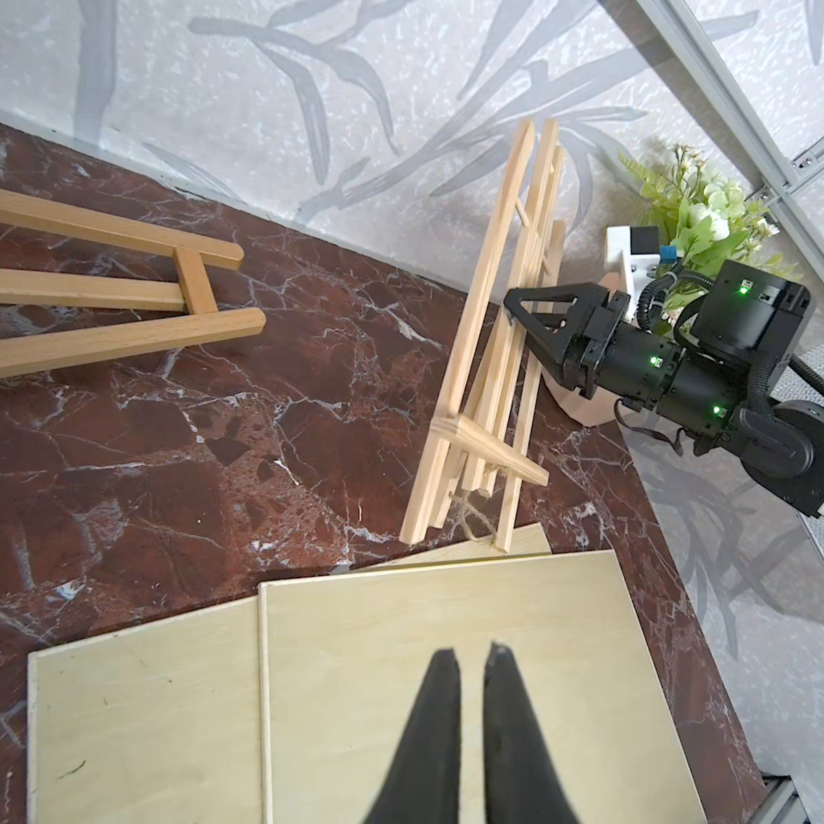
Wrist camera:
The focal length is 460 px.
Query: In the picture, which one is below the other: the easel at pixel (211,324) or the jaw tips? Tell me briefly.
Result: In the picture, the jaw tips are below the easel at pixel (211,324).
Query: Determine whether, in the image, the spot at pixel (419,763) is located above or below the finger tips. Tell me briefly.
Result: In the image, the spot at pixel (419,763) is below the finger tips.
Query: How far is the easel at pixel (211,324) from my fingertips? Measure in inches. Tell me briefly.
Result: Something like 14.6 inches.
